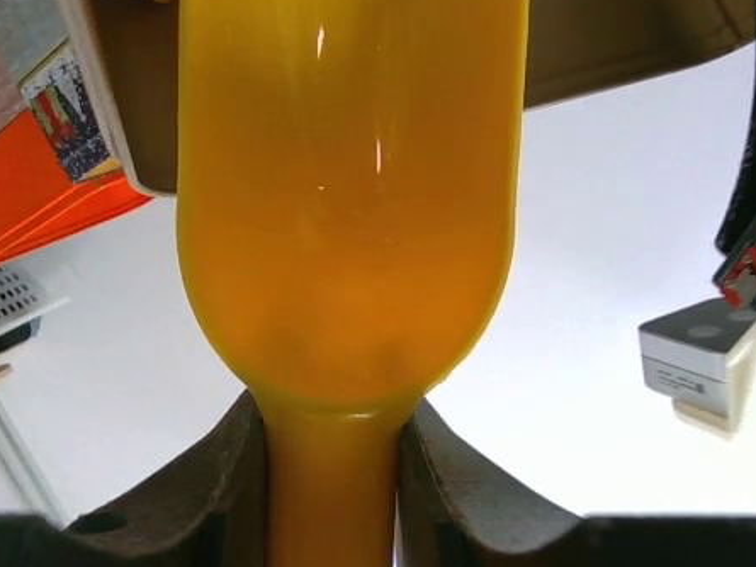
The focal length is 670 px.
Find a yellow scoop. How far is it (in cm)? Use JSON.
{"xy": [354, 4], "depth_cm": 8.5}
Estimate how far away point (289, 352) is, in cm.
10.1
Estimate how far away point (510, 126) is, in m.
0.09
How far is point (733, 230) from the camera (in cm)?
19.0
